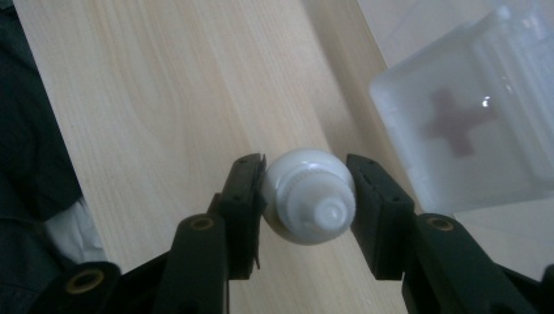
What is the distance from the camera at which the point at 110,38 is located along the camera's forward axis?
182mm

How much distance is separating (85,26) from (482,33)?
0.707 feet

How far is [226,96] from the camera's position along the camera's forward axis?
182 mm

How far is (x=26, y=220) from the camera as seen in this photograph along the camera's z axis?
0.217 meters

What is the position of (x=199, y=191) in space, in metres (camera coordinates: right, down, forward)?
(-0.048, 0.021, 0.179)

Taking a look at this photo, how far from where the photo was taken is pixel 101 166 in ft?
0.584

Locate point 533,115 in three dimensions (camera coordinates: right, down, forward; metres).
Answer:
(0.082, -0.013, 0.090)

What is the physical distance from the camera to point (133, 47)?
0.182 m

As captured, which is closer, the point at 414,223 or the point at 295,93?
the point at 414,223

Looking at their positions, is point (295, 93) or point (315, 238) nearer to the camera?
point (315, 238)

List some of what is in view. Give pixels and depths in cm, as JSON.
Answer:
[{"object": "red cross", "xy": [459, 118], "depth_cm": 11.6}, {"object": "small white bottle", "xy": [307, 199], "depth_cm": 7.7}]

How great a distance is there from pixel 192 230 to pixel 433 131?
0.111m

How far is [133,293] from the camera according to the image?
0.201 ft

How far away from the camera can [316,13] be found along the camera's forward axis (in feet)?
0.610

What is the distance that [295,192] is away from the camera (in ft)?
0.262

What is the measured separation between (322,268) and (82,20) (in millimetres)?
222

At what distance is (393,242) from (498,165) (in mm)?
66

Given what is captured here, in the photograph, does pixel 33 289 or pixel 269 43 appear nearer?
pixel 269 43
